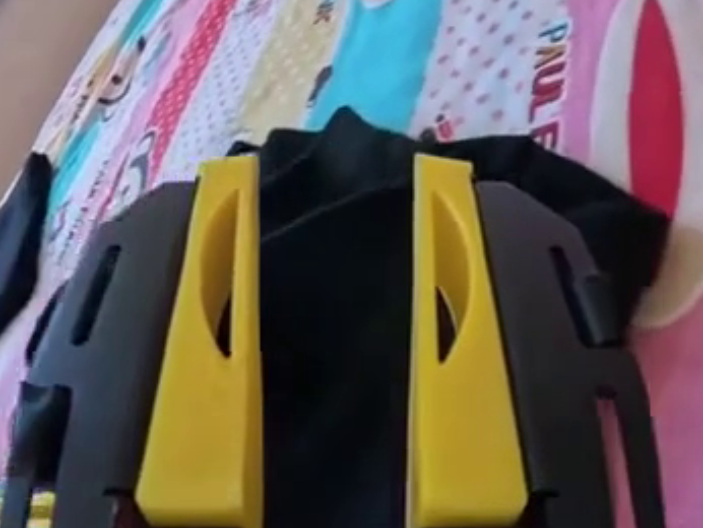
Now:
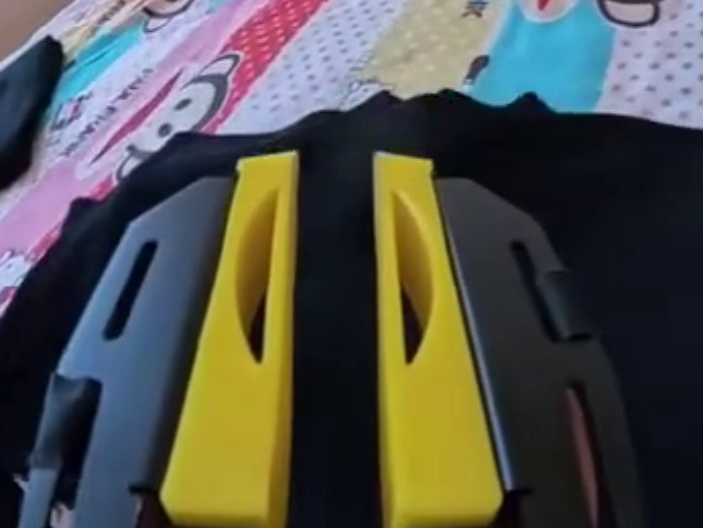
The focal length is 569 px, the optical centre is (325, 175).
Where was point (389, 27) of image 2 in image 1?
[256, 62]
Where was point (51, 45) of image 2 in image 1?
[38, 160]
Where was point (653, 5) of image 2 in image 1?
out of view
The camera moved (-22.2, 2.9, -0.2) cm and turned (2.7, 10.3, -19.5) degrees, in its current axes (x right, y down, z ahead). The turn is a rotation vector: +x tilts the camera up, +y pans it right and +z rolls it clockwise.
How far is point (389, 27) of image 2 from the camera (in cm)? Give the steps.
In image 1: (256, 62)
Lens distortion: small
With the camera's turn undone = (256, 62) rotated by (-2.7, -10.3, 19.5) degrees = (191, 52)
Shift in x = 191 - 389 = -198 px
Pixels from centre = 191 - 325 = -134 px
Depth = (focal length × move right - pixels from centre × move ahead) / shift = (569 × (-22.2) - (-134) × (-0.2)) / (-198) = (-12631.8 - 26.8) / (-198) = -12658.6 / (-198) = 63.9 cm
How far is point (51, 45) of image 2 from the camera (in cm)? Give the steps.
In image 1: (38, 160)
Lens distortion: too large to triangulate
Depth by eye ≈ 95.2 cm
